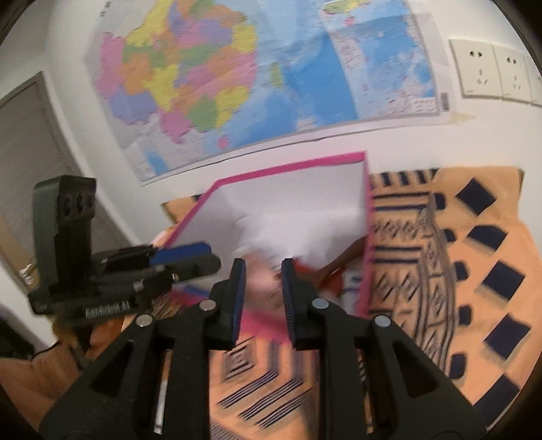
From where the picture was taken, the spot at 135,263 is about 6.7 in away.
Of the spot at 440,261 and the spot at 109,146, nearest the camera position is the spot at 440,261.
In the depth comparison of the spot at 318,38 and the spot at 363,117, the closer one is the spot at 318,38.
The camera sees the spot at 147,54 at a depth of 12.9 in.
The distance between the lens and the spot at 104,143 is 27.4 in.
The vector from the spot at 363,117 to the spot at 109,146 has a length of 36.4 in.
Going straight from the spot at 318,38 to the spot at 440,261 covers 13.7 in.
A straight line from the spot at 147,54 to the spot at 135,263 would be 18.7 in long.
